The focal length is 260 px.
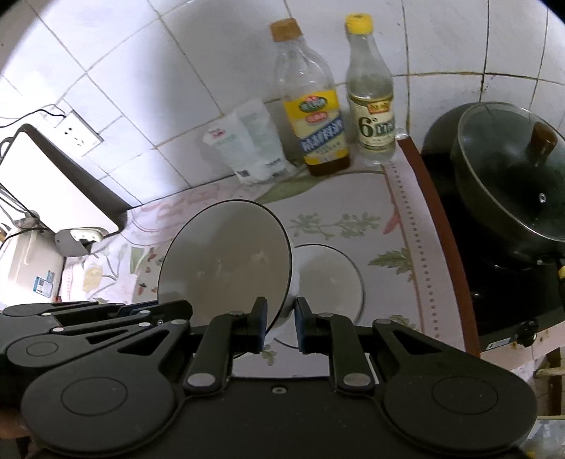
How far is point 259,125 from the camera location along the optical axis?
384 millimetres

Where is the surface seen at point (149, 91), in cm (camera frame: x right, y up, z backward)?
(-20.3, 24.3, -32.6)

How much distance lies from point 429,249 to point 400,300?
0.283ft

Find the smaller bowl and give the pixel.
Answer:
[328,279]

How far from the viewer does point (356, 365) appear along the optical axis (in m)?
0.063

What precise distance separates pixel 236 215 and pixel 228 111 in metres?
0.284

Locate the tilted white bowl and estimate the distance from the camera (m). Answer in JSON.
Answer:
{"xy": [226, 261], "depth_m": 0.200}

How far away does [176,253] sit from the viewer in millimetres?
194

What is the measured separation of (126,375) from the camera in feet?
0.172

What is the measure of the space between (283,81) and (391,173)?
0.749ft

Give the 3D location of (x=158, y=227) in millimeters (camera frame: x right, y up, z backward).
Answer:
(-259, 38, -525)

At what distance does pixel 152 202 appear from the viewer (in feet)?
1.877

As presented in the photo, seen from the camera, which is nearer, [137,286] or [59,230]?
[137,286]

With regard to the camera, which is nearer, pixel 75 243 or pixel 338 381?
pixel 338 381

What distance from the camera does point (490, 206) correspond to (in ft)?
0.778

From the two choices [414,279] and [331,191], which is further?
[331,191]

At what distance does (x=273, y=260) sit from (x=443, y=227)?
294mm

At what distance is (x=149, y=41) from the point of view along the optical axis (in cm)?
24.9

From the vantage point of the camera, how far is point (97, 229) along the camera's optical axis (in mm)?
548
